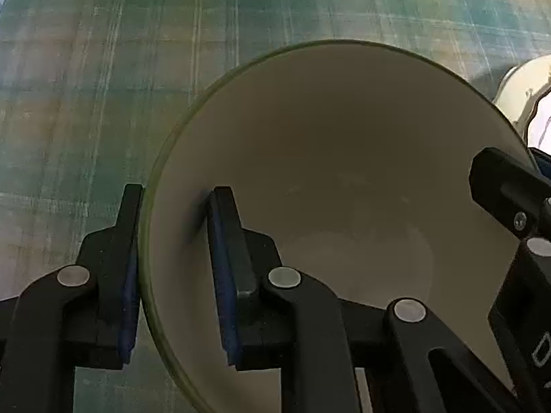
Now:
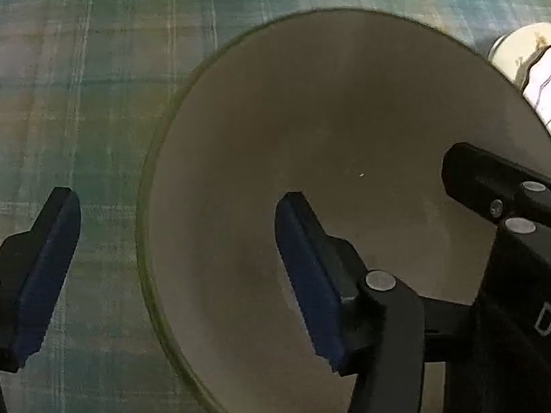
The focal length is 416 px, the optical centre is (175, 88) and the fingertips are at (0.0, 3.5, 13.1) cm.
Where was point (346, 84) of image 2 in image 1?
[351, 109]
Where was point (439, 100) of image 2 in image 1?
[439, 129]
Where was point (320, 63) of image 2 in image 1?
[328, 91]
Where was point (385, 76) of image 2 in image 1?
[388, 103]
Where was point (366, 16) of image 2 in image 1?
[370, 49]
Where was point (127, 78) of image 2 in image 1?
[151, 87]
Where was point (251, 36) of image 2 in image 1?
[261, 63]
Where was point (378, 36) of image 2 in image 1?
[380, 68]
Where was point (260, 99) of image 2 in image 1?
[267, 119]
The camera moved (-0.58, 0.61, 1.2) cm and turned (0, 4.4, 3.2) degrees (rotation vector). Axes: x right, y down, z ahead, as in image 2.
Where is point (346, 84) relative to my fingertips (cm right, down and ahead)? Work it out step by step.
Same point in image 1: (351, 109)
Lens distortion: significant, but it mostly cancels in the depth
Corrected for the turn = (351, 109) rotated by (0, -4.4, -3.2) degrees = (315, 100)
Parallax in x = 315 − 346 = -31 px
Pixels from centre = 315 − 175 = 140 px
Depth = (focal length × move right − pixels from centre × move ahead) ÷ parallax = (416 × (-0.58) − 140 × 1.2) ÷ (-31) = (-241.28 − 168) ÷ (-31) = -409.28 ÷ (-31) = 13.2 cm
Right of the camera ≈ 5.8 cm
Down from the camera ≈ -0.1 cm
From the fingertips = (right, down, depth) − fingertips = (5.8, -0.1, 13.2) − (0.0, 3.5, 13.1) = (5.8, -3.6, 0.1) cm
Would closing now pinch that exact spot? no
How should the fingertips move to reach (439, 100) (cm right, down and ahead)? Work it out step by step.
Same point in image 1: (439, 129)
Lens distortion: significant, but it mostly cancels in the depth
Corrected for the turn = (439, 129) rotated by (0, -4.4, -3.2) degrees = (398, 114)
Parallax in x = 398 − 439 = -41 px
Pixels from centre = 398 − 175 = 223 px
Depth = (focal length × move right − pixels from centre × move ahead) ÷ parallax = (416 × (-0.58) − 223 × 1.2) ÷ (-41) = (-241.28 − 267.6) ÷ (-41) = -508.88 ÷ (-41) = 12.4 cm
Right of the camera ≈ 9.2 cm
Down from the camera ≈ 0.4 cm
From the fingertips = (right, down, depth) − fingertips = (9.2, 0.4, 12.4) − (0.0, 3.5, 13.1) = (9.2, -3.1, -0.7) cm
Would closing now pinch that exact spot? no
